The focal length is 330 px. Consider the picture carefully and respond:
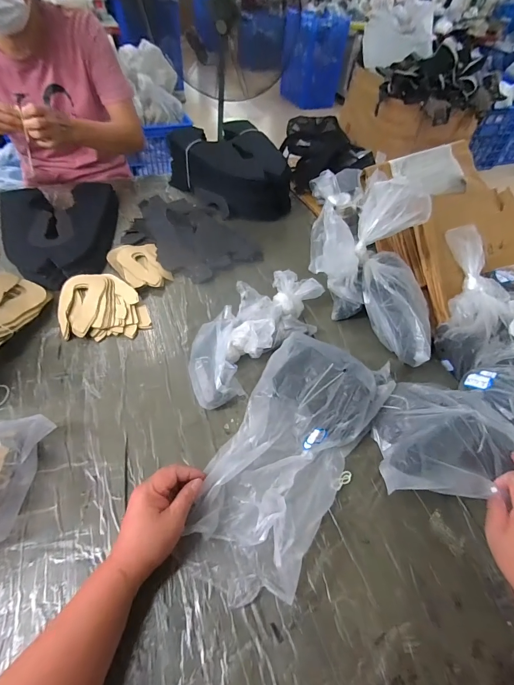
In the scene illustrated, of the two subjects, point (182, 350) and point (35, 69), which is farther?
point (35, 69)

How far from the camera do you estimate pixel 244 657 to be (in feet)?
1.106

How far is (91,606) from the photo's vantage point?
305 mm

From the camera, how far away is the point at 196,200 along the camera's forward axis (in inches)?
34.59

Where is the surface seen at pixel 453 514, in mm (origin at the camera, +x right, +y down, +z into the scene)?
(256, 225, 432)

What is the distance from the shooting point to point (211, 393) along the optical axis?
0.501 m

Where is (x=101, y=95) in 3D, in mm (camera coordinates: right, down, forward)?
(-400, -635, 851)

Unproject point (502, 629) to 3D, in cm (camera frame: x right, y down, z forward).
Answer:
(26.5, 31.1, 35.7)

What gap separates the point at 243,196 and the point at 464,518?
2.477 feet

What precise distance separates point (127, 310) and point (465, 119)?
2.680m

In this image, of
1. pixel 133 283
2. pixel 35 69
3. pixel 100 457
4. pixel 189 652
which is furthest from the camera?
pixel 35 69

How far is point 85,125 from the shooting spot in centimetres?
74.8

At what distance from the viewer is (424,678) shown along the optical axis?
333mm

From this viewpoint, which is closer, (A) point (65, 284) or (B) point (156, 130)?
(A) point (65, 284)

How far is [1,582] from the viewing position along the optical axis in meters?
0.367

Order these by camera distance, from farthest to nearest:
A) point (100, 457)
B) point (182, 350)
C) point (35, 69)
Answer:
point (35, 69), point (182, 350), point (100, 457)

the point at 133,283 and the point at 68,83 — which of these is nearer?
the point at 133,283

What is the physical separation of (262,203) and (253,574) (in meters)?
0.733

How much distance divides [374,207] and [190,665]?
24.67 inches

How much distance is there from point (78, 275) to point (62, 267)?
35 mm

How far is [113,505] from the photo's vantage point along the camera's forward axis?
42.5 centimetres

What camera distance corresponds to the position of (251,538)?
0.367 m

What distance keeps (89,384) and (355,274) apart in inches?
19.19
